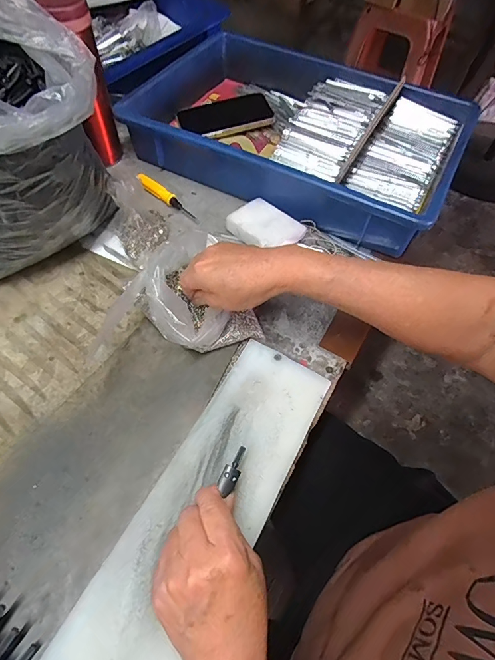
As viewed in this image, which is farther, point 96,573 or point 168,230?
point 168,230

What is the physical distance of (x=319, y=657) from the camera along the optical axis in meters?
0.29

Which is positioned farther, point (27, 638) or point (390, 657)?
point (27, 638)

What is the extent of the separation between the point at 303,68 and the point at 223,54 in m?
0.14

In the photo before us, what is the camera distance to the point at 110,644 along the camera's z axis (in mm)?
266

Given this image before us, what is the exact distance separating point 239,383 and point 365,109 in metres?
0.44

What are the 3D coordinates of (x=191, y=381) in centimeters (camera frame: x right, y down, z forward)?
(-5.6, 5.1, 38.1)

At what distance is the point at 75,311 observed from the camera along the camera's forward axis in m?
0.42

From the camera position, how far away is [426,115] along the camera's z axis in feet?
1.80

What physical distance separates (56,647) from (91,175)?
40.6 centimetres

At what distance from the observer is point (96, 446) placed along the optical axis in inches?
13.55

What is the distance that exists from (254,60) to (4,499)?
70.0 cm

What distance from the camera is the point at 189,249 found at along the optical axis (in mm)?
437

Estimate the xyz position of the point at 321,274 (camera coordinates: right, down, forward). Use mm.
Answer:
(63, -48, 330)

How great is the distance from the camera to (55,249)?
0.42 meters

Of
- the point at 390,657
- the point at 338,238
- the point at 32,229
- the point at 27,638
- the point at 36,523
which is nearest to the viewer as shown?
the point at 390,657

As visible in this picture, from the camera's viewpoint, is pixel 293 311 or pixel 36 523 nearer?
pixel 36 523

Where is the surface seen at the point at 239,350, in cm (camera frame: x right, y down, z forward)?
(-0.9, 2.2, 40.3)

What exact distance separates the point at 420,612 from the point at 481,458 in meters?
0.88

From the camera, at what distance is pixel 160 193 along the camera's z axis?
509 mm

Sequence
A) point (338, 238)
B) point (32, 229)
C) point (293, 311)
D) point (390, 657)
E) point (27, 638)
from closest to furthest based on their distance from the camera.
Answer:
point (390, 657)
point (27, 638)
point (32, 229)
point (293, 311)
point (338, 238)

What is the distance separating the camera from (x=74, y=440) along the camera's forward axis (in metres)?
0.35

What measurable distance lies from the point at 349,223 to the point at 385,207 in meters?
0.05
